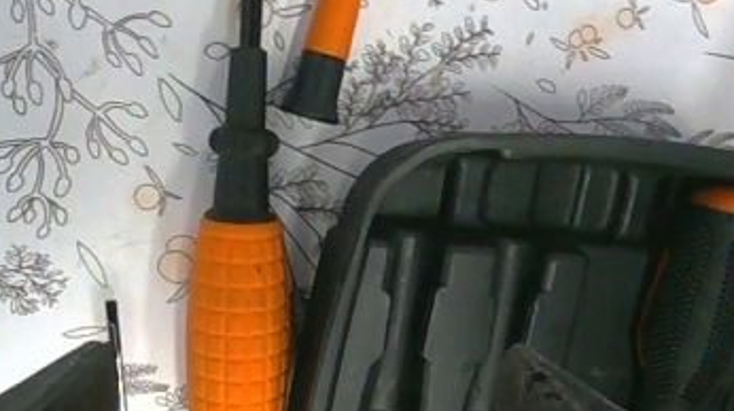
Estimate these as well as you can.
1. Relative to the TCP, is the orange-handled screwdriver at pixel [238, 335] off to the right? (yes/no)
no
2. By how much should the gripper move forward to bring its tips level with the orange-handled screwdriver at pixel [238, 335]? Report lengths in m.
0.034
